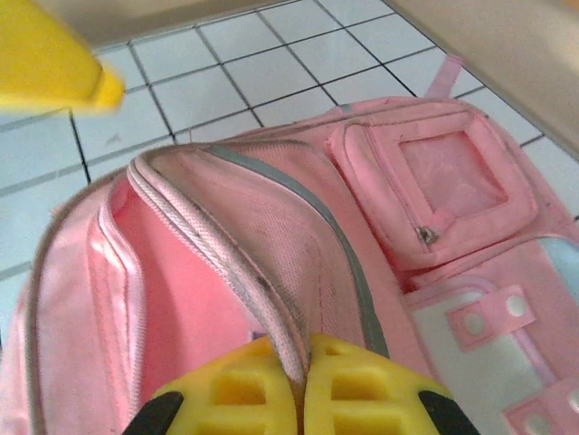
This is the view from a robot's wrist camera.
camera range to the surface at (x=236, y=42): 51.6 centimetres
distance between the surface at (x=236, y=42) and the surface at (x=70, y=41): 45.9 centimetres
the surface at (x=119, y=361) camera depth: 14.5 centimetres
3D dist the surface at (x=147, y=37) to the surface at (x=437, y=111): 43.2 centimetres
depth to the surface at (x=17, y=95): 9.9 centimetres
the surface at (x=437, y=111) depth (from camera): 30.4 centimetres
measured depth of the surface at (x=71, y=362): 14.2 centimetres
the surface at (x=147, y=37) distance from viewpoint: 51.7 centimetres
